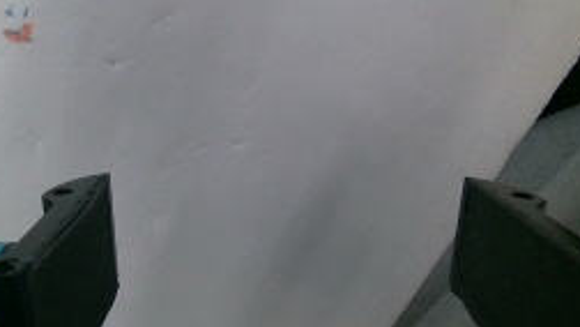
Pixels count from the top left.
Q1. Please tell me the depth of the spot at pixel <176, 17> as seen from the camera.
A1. ~146 mm

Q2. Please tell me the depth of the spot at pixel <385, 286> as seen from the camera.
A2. ~166 mm

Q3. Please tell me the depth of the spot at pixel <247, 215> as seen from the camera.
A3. ~161 mm

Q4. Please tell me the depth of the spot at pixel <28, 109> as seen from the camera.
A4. ~153 mm

